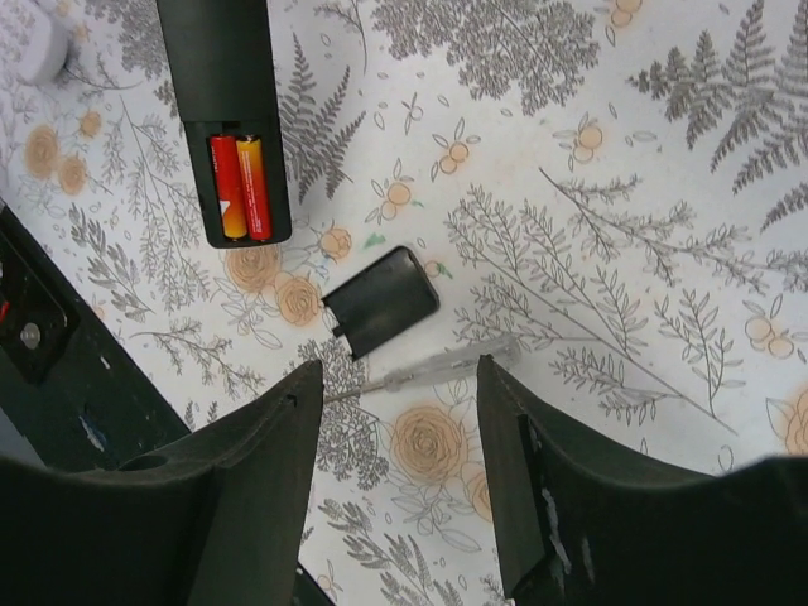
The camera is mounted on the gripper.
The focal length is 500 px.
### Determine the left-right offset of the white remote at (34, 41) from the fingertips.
Left: 9.9 in

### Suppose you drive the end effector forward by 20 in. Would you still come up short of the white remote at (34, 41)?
Nope

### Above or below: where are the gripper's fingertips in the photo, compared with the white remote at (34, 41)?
Below

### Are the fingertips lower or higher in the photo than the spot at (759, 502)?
Higher

